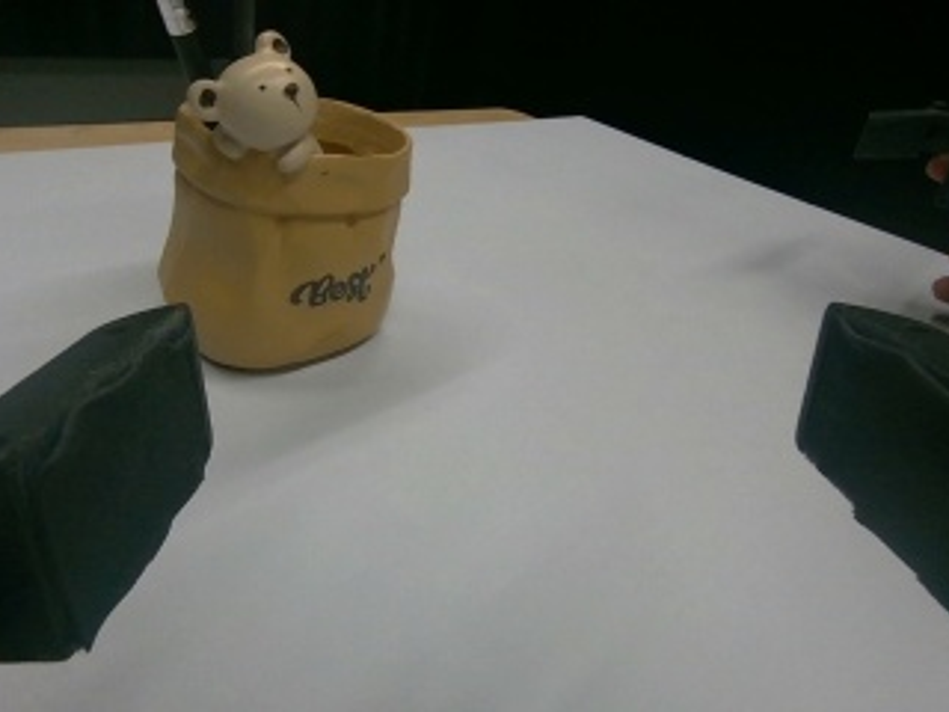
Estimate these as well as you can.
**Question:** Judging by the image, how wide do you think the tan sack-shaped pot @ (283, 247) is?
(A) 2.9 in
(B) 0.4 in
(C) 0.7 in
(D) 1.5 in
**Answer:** A

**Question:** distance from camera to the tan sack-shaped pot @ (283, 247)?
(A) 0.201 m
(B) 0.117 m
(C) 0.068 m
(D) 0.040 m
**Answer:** A

